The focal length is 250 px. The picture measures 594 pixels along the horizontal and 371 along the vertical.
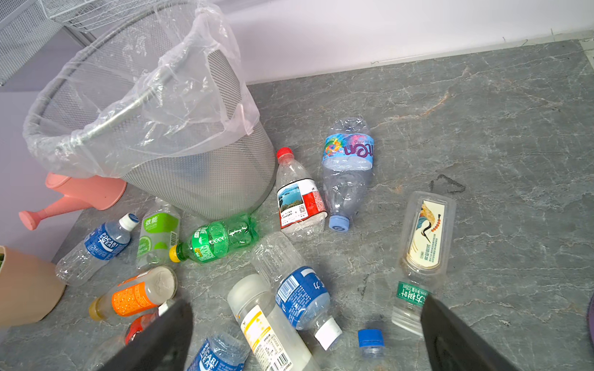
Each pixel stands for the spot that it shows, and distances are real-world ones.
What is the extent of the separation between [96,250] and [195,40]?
470 millimetres

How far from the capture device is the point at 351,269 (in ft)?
1.241

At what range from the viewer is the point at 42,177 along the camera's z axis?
63.4cm

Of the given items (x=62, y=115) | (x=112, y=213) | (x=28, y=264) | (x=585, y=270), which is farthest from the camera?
(x=112, y=213)

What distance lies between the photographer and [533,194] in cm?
33.9

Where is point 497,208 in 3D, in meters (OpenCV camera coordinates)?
(0.289, 0.030, 0.346)

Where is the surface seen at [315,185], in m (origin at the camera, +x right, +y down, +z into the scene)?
(0.034, -0.001, 0.438)

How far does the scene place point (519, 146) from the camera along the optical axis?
0.375m

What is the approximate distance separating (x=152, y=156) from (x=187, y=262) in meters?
0.260

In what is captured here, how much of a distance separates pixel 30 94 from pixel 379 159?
82.6 cm

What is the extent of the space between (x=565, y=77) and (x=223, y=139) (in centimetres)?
57.7

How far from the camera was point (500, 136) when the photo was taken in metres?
0.392

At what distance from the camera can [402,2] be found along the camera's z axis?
0.470 metres

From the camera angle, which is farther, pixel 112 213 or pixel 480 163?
pixel 112 213

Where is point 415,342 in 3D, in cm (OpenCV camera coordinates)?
(15.0, 18.3, 31.1)

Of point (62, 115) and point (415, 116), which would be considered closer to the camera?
point (62, 115)

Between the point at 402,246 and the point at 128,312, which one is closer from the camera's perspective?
the point at 402,246

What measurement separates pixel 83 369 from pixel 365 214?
55.5 cm

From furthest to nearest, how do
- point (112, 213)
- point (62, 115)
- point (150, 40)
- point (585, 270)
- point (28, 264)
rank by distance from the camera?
point (112, 213) > point (28, 264) > point (150, 40) > point (62, 115) > point (585, 270)

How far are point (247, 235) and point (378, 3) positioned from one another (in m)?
0.494

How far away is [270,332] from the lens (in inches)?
12.77

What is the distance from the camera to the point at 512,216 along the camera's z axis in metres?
0.335

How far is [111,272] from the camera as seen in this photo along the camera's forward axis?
54.3cm
